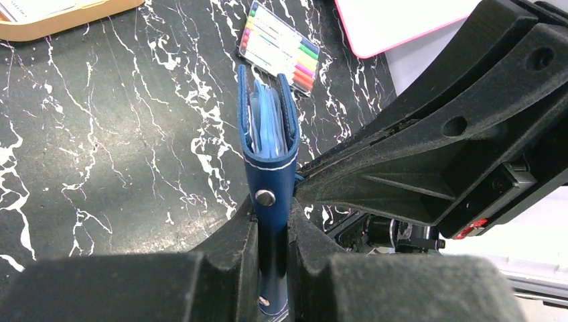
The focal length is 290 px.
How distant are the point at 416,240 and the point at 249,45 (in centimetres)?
40.5

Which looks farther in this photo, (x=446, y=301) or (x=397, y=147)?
(x=397, y=147)

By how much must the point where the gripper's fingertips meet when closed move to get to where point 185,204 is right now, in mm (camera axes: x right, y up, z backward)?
(-114, -33, -214)

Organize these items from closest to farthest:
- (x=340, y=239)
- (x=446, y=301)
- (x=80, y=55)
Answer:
(x=446, y=301) < (x=80, y=55) < (x=340, y=239)

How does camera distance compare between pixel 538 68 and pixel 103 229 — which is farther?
pixel 103 229

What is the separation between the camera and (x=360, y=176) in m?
0.142

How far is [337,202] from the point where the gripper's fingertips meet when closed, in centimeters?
3.4

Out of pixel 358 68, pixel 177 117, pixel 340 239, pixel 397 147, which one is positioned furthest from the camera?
pixel 358 68

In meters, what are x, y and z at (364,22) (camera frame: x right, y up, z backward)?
(0.165, 0.270, -0.550)

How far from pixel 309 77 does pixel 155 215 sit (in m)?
0.330

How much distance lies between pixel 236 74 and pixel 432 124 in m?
0.352

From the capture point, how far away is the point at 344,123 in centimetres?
56.9

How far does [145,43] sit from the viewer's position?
352 mm

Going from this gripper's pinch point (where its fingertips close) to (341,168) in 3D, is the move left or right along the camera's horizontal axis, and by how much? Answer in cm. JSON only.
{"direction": "right", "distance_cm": 3.2}

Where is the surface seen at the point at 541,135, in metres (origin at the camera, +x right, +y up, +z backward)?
(0.105, 0.011, -0.115)

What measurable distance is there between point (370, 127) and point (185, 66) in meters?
0.315

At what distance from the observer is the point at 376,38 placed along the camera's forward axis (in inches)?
21.73

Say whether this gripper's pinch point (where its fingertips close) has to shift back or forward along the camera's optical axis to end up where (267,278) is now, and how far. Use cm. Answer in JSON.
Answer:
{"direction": "back", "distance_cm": 1.8}

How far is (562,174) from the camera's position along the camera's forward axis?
11.5 cm

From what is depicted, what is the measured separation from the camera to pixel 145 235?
1.083 ft

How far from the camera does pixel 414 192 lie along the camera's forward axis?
0.160 meters

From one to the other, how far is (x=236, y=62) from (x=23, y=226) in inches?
12.53

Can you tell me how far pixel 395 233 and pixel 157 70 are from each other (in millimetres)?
464

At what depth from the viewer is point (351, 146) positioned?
0.140m

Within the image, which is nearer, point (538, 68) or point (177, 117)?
point (538, 68)

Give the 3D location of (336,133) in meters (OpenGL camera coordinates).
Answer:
(0.110, 0.057, -0.552)

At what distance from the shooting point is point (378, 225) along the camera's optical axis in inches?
21.40
